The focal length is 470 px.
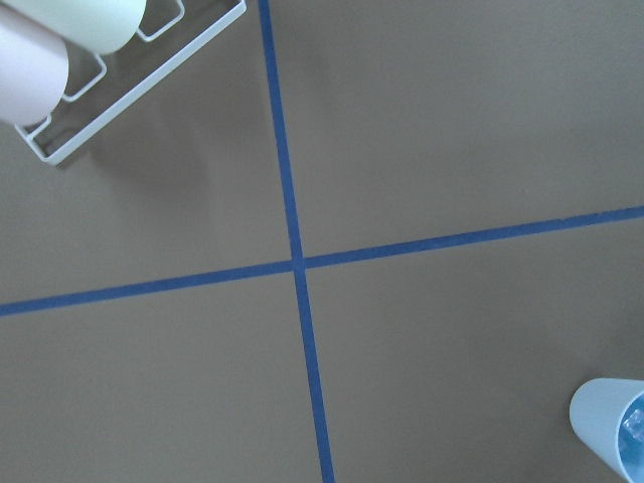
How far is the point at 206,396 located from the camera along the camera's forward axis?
0.398m

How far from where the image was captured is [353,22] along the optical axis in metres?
0.431

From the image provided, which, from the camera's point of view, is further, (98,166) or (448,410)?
(98,166)

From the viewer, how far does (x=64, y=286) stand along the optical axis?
1.342ft

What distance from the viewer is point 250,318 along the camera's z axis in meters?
0.404

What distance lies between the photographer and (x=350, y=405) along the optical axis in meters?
0.395

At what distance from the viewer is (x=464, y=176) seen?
415mm

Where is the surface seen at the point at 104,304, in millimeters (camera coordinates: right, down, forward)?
(-190, 52, 407)

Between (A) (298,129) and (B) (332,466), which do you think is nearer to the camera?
(B) (332,466)

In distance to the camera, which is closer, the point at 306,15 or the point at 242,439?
the point at 242,439

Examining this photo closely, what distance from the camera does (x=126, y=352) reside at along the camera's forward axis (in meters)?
0.402

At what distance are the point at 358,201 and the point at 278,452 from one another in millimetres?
224

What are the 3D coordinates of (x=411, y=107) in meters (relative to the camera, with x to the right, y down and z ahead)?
(0.080, -0.124, 0.422)

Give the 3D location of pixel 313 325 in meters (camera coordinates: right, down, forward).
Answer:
(-0.008, 0.070, 0.402)

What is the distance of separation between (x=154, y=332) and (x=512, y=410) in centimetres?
31.2

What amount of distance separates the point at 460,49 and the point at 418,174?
0.405ft

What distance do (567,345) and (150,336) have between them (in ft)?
1.170

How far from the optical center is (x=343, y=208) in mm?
413

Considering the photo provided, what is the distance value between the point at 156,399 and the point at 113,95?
273 mm

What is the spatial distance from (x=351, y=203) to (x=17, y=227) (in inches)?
11.71

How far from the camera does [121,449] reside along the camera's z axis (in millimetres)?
394
